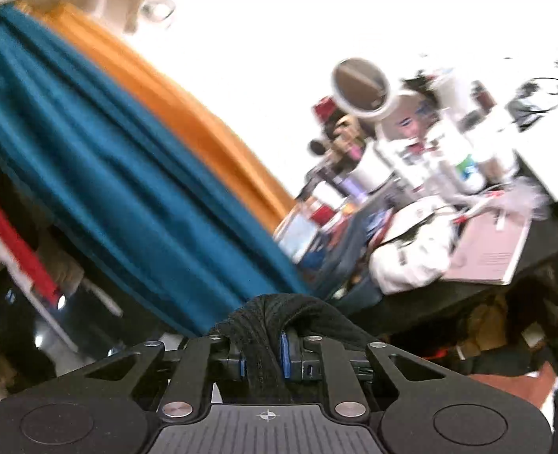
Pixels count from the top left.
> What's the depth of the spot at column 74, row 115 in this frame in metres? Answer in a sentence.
Along the camera's viewing axis, the spot at column 74, row 115 is 0.451 m out.
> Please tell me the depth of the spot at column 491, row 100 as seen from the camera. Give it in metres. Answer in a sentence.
The spot at column 491, row 100 is at a depth of 0.550 m.
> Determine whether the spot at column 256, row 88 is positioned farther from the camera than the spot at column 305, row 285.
yes
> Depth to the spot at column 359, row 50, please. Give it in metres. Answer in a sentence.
The spot at column 359, row 50 sits 0.805 m from the camera.
